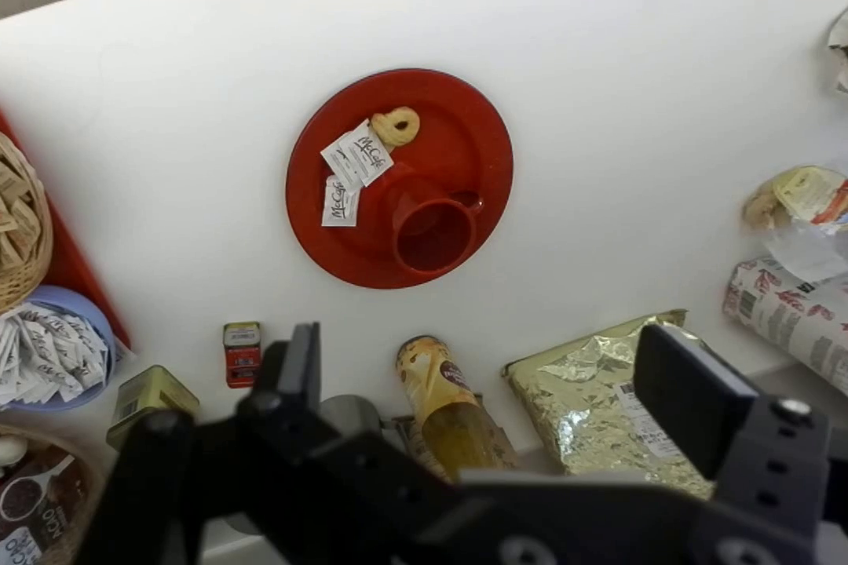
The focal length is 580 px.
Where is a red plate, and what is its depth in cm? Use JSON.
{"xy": [327, 252], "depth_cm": 68.6}
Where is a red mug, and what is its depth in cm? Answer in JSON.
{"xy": [433, 235], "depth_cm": 65.8}
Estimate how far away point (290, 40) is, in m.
0.57
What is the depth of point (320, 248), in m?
0.68
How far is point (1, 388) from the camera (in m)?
0.65
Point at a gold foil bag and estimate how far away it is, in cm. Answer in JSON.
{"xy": [570, 384], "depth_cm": 80.0}
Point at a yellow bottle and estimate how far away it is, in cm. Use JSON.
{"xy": [440, 384], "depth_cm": 72.0}
